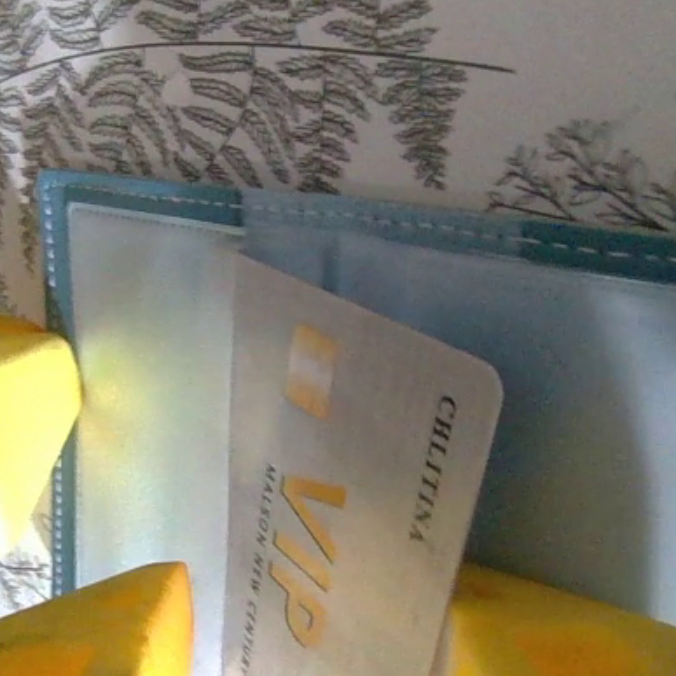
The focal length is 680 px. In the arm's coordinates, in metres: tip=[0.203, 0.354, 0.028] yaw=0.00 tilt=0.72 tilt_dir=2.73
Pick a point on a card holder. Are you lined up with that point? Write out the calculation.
Card holder: at (666, 479)
Going straight down, the gripper lands at: (317, 586)
Offset right in the image: about 0.040 m
Offset up in the image: about 0.021 m
Image right, in the arm's axes = (cos(yaw), sin(yaw)) = (cos(0.00), sin(0.00)) = (1.000, 0.000)
Image up, in the arm's axes = (-sin(yaw), cos(yaw)) = (0.000, 1.000)
Move = offset right * image right + offset up * image up = 0.040 * (1.000, 0.000) + 0.021 * (0.000, 1.000) = (0.040, 0.021) m
Target = tip + move = (0.203, 0.354) + (0.040, 0.021) = (0.243, 0.375) m
Length of the move = sqrt(0.040^2 + 0.021^2) = 0.045 m
Lined up (within 0.02 m)? 0.045 >= 0.02, so no
